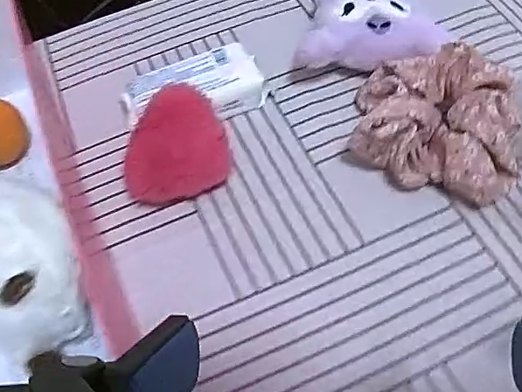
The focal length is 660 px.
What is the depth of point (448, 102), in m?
0.356
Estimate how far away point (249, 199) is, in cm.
34.9
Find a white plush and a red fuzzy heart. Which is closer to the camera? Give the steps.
White plush: pixel (27, 237), depth ~ 25.3 cm
Red fuzzy heart: pixel (177, 146), depth ~ 33.0 cm
Compare the depths: 25.3 < 33.0
Closer to the camera: white plush
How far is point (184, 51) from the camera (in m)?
0.421
